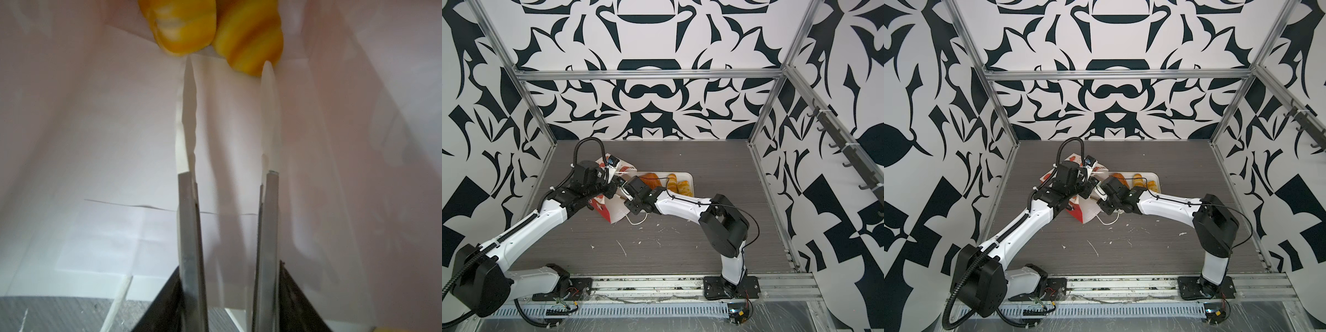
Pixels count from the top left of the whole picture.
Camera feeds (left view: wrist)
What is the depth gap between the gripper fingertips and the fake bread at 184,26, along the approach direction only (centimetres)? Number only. 15.4
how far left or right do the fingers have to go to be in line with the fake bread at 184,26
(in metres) left: 0.042
